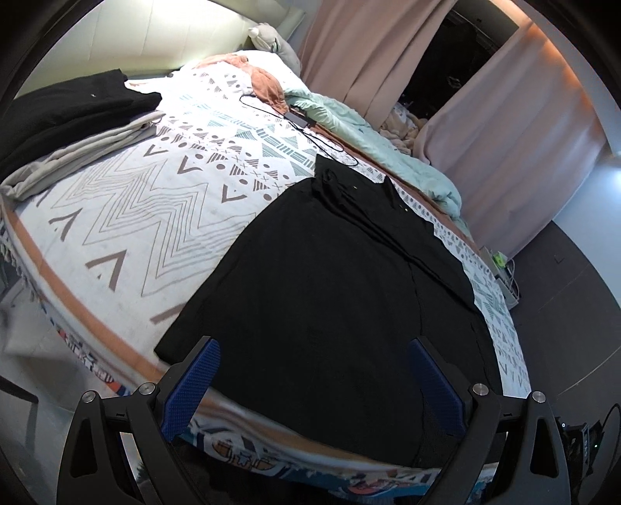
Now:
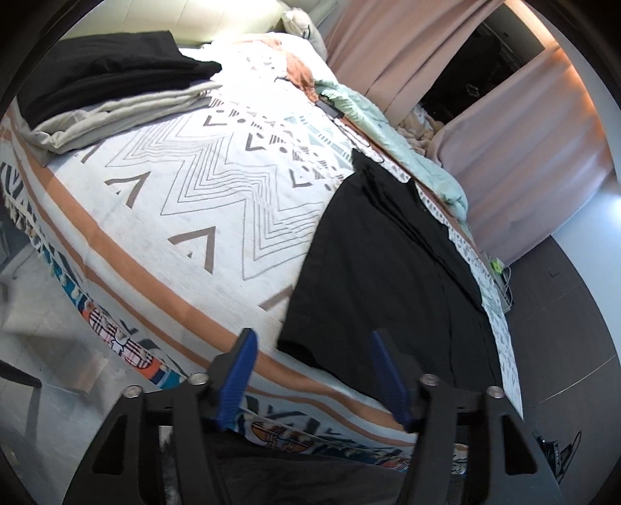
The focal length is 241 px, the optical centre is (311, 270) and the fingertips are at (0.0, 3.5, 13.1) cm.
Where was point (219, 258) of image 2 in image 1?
[123, 278]
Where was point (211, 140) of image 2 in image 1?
[145, 169]
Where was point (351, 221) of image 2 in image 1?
[283, 229]
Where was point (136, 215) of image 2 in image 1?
[66, 247]
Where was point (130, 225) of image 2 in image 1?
[62, 255]
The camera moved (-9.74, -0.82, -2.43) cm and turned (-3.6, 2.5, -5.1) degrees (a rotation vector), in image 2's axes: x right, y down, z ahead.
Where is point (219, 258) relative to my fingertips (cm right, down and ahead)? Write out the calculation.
Match in image 1: (123, 278)
Lens distortion: too large to triangulate
Depth ≈ 18.0 cm
Right of the camera ≈ -7.2 cm
Down from the camera ≈ -0.9 cm
Offset = (right, down, depth) - fingertips = (-7.2, -0.9, 18.0) - (0.0, 3.5, 13.1) = (-7.2, -4.4, 4.9) cm
Between the fingers? no
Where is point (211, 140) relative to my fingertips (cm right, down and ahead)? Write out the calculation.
Match in image 1: (145, 169)
Lens distortion: too large to triangulate
Depth ≈ 25.6 cm
Right of the camera ≈ -12.8 cm
Down from the camera ≈ -16.7 cm
Offset = (right, down, depth) - fingertips = (-12.8, -16.7, 25.6) - (0.0, 3.5, 13.1) = (-12.8, -20.2, 12.5) cm
Between the fingers? no
